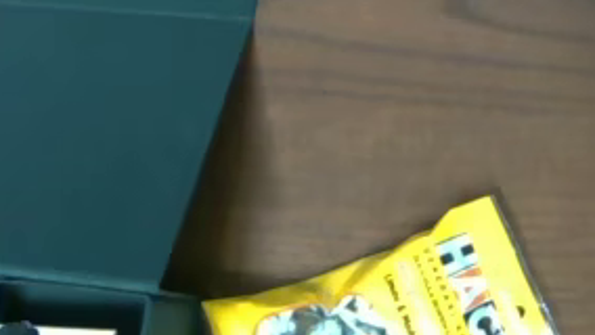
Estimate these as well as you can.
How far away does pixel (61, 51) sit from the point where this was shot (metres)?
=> Roughly 0.411 m.
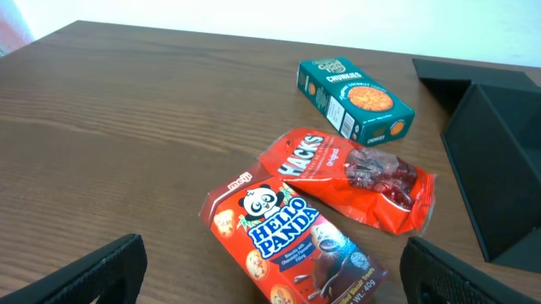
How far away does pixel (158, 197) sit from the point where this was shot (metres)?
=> Roughly 0.281 m.
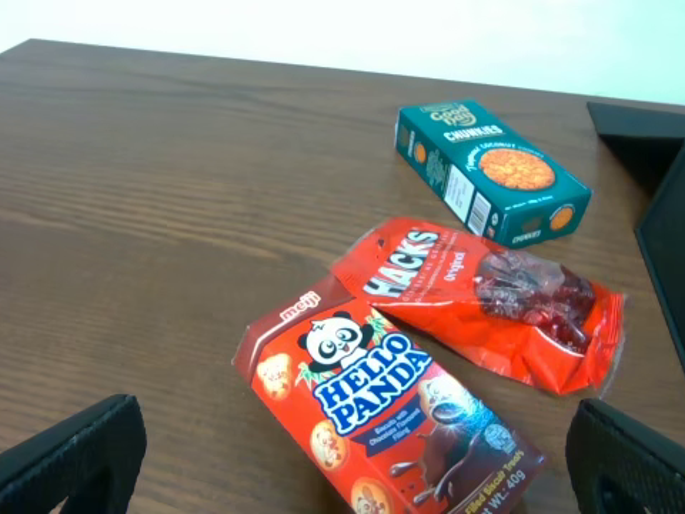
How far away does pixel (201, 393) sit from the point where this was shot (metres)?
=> Roughly 0.253 m.
